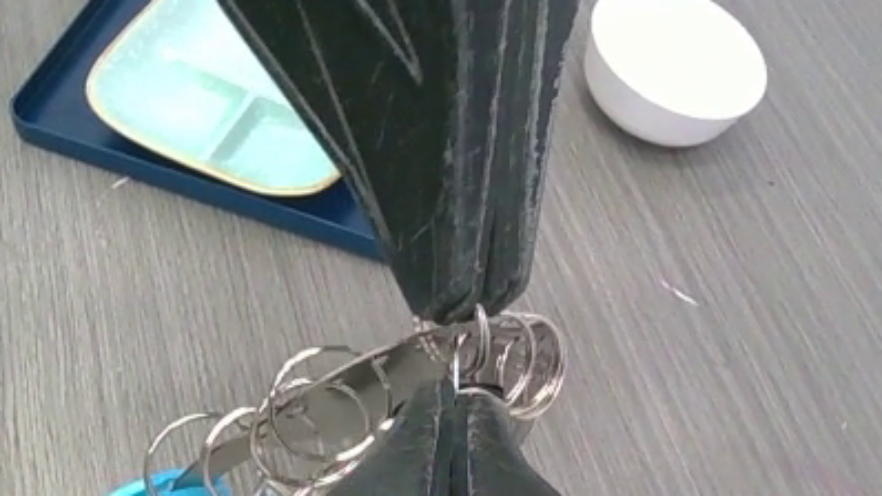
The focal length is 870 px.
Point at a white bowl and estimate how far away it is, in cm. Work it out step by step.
Location: (677, 71)
Edge pixels: (591, 27), (751, 107)
Span in the image = sqrt((751 - 591)^2 + (107 - 27)^2) = 179 px
Real span ≈ 10.4 cm
Depth = focal length * real span / span in the image = 870 * 10.4 / 179 = 50.5 cm
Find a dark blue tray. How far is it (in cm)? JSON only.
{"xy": [52, 111], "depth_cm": 42.9}
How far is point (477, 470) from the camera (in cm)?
10.4
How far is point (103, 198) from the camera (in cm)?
41.5
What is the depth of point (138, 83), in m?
0.43
